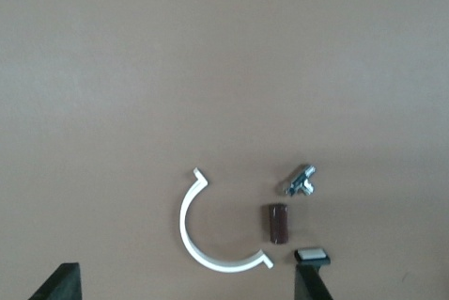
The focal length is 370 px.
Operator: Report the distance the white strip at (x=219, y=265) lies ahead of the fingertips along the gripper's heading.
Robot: 407 millimetres
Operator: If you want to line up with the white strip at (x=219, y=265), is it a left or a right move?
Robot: right
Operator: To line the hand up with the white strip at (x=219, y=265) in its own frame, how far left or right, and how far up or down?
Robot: 24 millimetres to the right; 165 millimetres down
